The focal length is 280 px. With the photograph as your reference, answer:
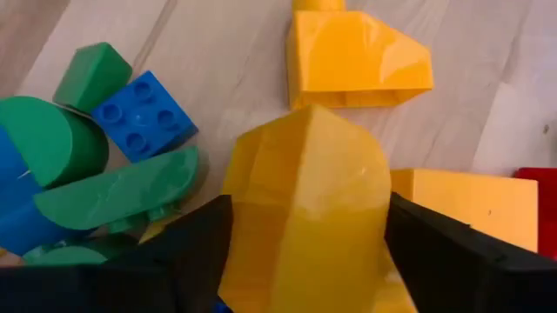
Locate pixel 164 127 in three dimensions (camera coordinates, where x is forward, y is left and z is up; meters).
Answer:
(0.120, 0.048, 0.013)

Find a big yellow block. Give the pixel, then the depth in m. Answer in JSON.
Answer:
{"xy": [305, 200], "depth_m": 0.079}

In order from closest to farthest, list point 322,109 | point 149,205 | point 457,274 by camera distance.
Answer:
point 457,274 < point 322,109 < point 149,205

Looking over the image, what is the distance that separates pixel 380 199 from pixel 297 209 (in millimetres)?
31

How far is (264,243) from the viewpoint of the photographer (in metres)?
0.082

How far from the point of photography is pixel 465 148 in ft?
0.531

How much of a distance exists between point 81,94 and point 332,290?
12.1 cm

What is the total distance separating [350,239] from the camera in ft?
0.279

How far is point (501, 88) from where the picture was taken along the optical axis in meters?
0.169

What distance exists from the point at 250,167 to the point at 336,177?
0.109 ft

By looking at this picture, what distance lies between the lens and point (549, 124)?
0.171 meters

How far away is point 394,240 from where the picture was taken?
91mm

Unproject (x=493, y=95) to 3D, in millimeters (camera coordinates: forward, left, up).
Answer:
(168, -130, 38)

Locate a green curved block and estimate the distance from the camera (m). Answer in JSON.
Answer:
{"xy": [114, 196], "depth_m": 0.106}

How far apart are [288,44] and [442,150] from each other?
105 millimetres

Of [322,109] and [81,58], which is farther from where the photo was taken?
[81,58]

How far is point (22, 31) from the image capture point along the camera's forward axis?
13.8 cm

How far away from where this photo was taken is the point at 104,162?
13.3cm

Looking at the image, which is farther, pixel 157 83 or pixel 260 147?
pixel 157 83
